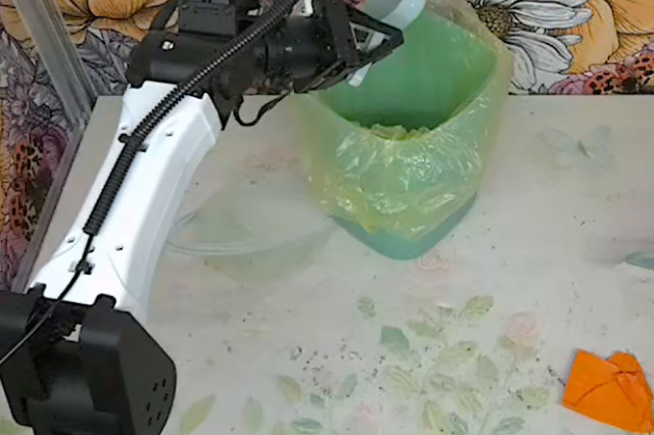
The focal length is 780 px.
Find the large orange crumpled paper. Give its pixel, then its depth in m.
(615, 391), 0.922 m
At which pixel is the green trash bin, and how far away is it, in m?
(404, 180), 0.832 m
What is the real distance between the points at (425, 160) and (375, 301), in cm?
25.9
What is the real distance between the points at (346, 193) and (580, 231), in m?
0.391
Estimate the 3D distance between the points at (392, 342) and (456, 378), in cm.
9.1
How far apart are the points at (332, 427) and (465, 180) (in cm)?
32.7
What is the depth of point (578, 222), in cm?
109.2
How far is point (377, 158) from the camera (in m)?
0.831
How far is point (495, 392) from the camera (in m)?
0.925
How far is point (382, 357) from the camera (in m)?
0.954
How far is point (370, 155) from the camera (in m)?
0.829
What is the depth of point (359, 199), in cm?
85.2
